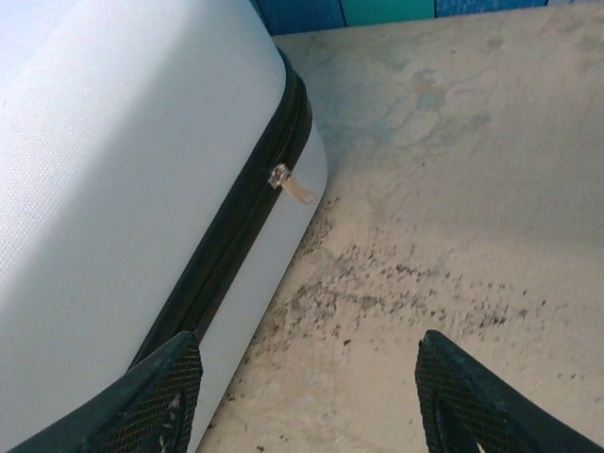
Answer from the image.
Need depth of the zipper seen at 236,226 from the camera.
~8.0 in
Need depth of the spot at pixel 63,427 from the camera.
~2.2 in
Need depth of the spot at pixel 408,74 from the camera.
~13.4 in
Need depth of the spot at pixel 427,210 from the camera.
~11.2 in
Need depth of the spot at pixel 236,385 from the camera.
~11.1 in
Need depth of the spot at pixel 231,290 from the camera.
~8.7 in
